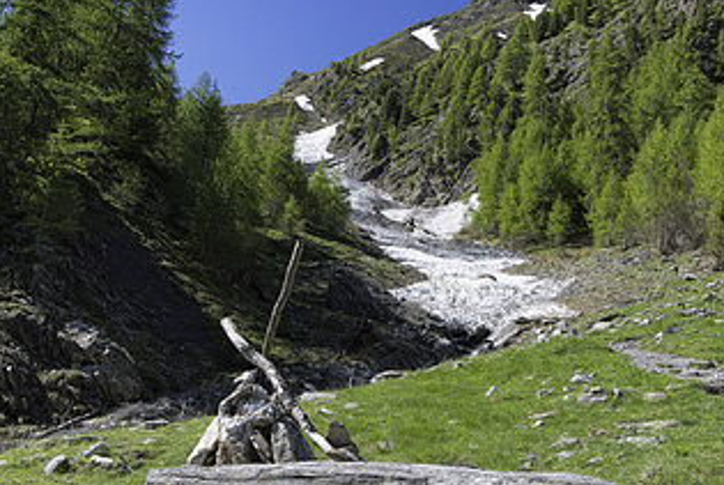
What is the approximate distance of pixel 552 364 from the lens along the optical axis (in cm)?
2136

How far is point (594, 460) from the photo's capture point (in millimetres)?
11519

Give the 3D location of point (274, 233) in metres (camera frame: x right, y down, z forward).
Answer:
(-7.69, -0.58, 54.12)

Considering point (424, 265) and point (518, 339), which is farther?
point (424, 265)

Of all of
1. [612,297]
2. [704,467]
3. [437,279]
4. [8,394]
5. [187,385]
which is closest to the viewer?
[704,467]

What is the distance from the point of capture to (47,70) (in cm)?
3373

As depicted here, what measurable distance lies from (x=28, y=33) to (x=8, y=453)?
25578 mm

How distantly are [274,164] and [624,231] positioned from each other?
39.5 metres

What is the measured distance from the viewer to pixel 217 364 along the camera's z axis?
2927 centimetres

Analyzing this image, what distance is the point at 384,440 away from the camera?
15.8 metres

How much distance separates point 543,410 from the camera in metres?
16.2

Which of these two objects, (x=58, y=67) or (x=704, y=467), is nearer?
(x=704, y=467)

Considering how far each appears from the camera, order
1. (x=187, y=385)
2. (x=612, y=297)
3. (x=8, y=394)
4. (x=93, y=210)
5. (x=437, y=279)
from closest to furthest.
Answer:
(x=8, y=394)
(x=187, y=385)
(x=93, y=210)
(x=612, y=297)
(x=437, y=279)

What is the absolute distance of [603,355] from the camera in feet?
71.4

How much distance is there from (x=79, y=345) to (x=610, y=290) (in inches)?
1419

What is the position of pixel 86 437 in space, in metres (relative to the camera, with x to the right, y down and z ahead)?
(-8.24, 5.98, 17.97)

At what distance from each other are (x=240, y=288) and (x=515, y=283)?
27.9 m

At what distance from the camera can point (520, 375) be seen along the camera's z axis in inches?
824

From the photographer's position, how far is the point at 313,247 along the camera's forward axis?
54231 millimetres

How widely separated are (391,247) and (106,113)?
136ft

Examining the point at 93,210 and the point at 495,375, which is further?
the point at 93,210

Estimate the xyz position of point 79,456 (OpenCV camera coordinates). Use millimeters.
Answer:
(-7343, 5677, 15588)

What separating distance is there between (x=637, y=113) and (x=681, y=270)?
41.6 metres
